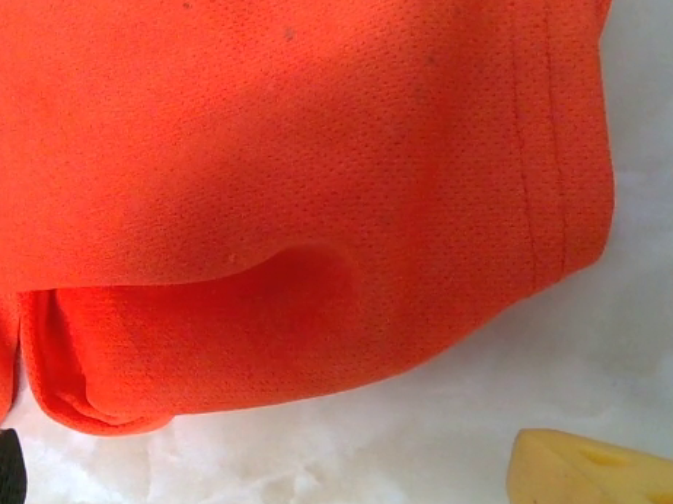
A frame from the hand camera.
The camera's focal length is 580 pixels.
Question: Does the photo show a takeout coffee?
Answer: No

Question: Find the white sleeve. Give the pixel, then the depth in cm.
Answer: Not in this picture

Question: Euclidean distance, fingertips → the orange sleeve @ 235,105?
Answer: 6 centimetres

